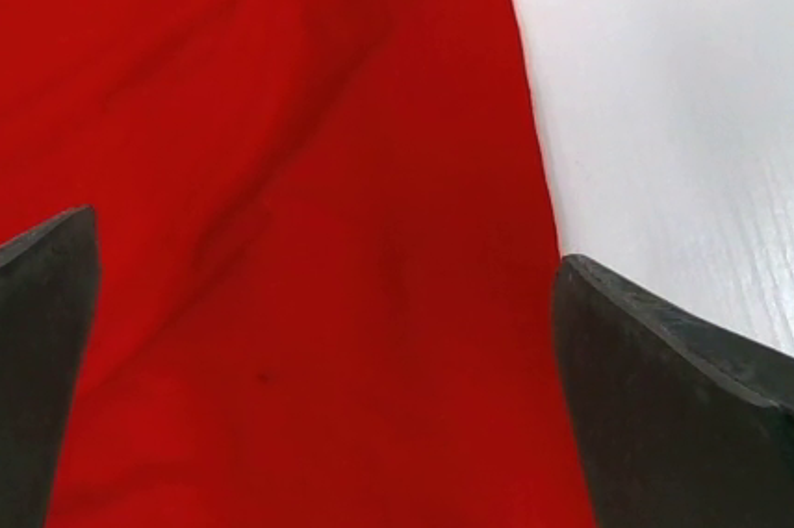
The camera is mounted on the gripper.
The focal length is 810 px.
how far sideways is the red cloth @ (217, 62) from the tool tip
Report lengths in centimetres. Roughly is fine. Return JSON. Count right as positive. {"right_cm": -4}
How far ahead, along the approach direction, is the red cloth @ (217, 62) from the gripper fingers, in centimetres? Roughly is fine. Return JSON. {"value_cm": 16}
